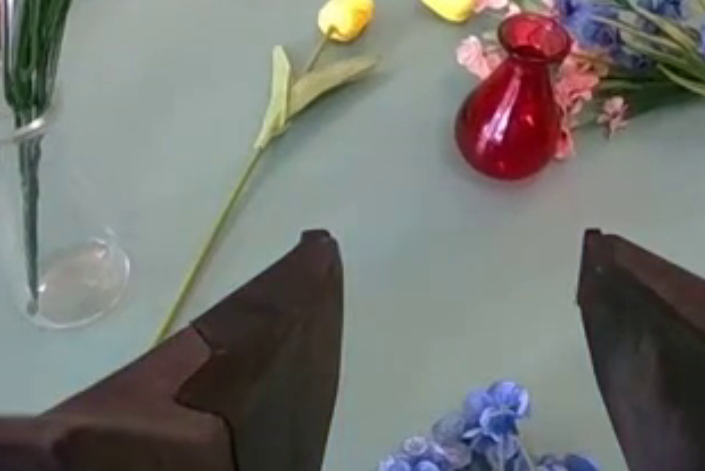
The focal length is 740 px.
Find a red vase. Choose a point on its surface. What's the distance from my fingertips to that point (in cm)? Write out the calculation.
Where the fingertips would meet: pixel (468, 263), depth ~ 11.0 cm
Red vase: pixel (508, 124), depth ~ 45.3 cm
Forward = object depth - fingertip depth = 45.3 - 11.0 = 34.3 cm
Right of the fingertips ~ 5.6 cm
Down from the fingertips ~ -2.5 cm
Total distance = sqrt(forward**2 + right**2 + down**2) = sqrt(34.3**2 + 5.6**2 + (-2.5)**2) = 34.8 cm
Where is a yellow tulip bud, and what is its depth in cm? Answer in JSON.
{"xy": [344, 14], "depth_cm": 54.4}
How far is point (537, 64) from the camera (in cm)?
42.9
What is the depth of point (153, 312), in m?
0.394
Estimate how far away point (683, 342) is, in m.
0.076
